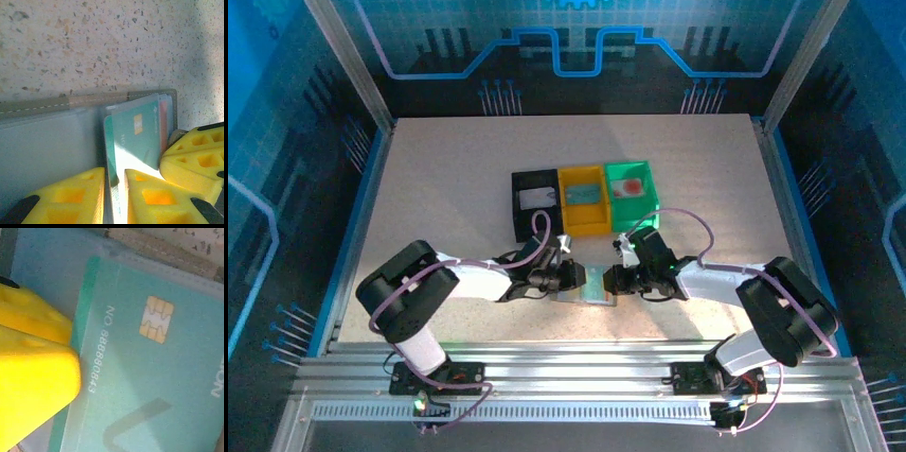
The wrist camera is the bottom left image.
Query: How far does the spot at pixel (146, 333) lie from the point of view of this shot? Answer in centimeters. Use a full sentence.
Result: From the viewpoint of this photo, the spot at pixel (146, 333) is 9.6 centimeters away.
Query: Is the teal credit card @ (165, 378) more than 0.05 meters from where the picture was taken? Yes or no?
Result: yes
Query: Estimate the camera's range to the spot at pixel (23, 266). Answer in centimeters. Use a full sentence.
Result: The spot at pixel (23, 266) lies at roughly 15.4 centimeters from the camera.
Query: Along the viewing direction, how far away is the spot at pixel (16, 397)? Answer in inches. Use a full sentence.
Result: Seen from the camera, the spot at pixel (16, 397) lies at a depth of 3.9 inches.
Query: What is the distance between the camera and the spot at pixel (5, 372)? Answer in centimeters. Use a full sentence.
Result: From where the picture was taken, the spot at pixel (5, 372) is about 9.4 centimeters away.
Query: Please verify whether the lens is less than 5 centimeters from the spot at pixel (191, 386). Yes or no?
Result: no
